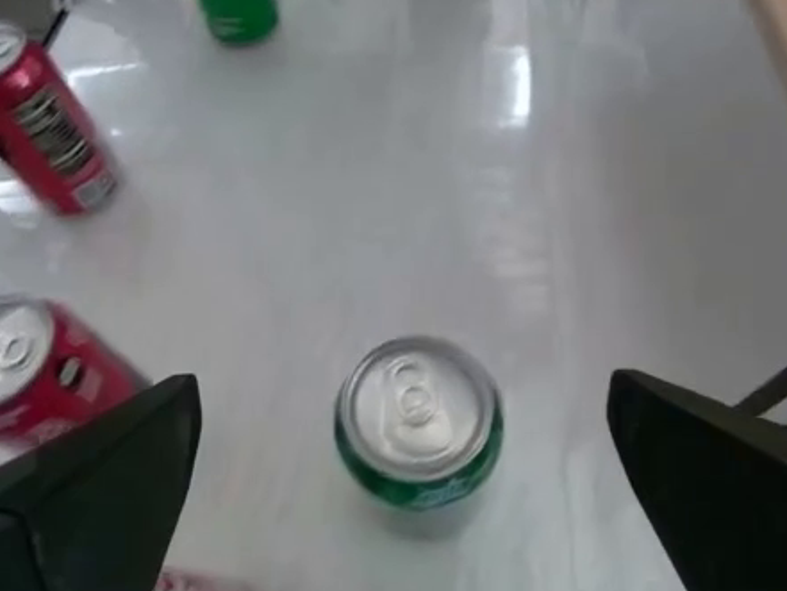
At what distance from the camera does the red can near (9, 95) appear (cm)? It's about 34.1 centimetres away.
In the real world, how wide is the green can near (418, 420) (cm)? Best guess: 6.0 centimetres.
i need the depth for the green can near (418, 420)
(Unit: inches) Around 8.1 inches.
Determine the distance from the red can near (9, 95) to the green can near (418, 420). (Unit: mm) Close to 312 millimetres.
